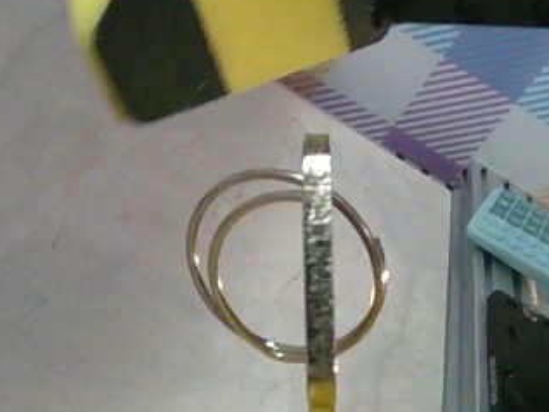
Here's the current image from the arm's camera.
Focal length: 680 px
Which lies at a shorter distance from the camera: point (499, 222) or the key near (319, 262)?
The key near (319, 262)
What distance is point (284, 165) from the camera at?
52.9 cm
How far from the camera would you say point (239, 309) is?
39.2 cm
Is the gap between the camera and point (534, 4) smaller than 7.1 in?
Yes
